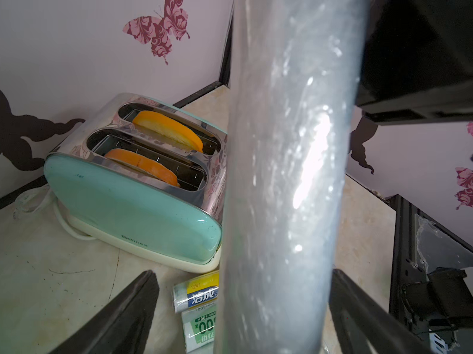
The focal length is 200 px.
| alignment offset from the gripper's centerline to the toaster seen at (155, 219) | 10 cm to the left, then 7 cm down |
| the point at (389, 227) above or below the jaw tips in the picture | above |
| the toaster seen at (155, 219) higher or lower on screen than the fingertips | higher |
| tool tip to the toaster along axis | 13 cm |
